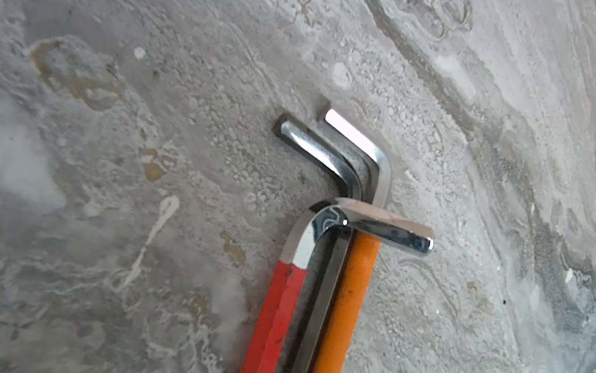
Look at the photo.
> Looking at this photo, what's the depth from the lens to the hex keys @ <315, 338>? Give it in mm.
130 millimetres
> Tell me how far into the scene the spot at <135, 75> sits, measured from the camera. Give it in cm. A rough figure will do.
12 centimetres
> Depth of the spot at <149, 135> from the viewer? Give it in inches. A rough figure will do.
5 inches
